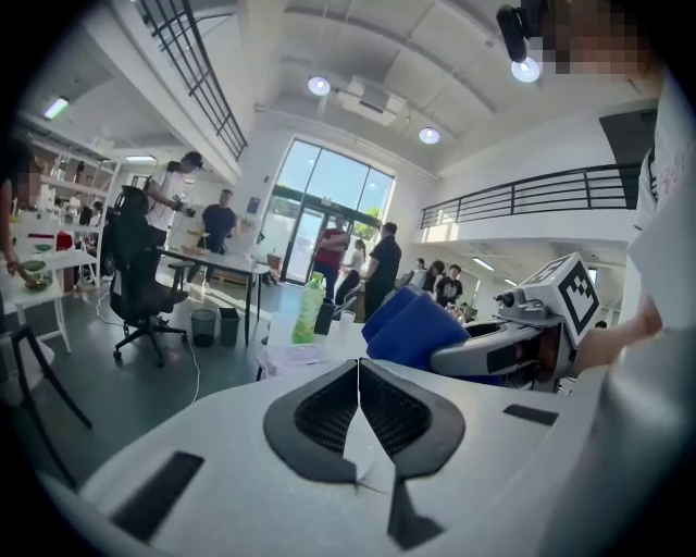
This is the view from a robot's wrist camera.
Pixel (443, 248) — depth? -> roughly 529.5 centimetres
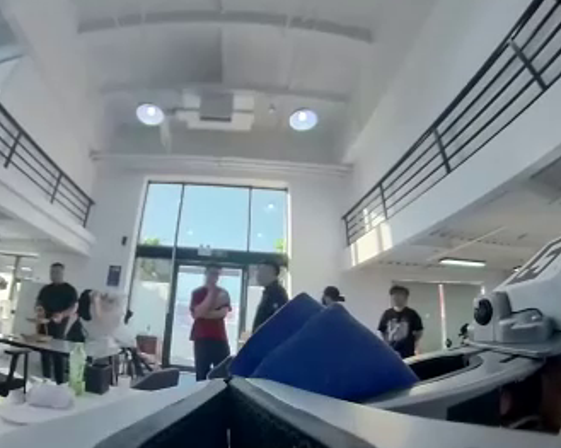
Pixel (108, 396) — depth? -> roughly 76.6 centimetres
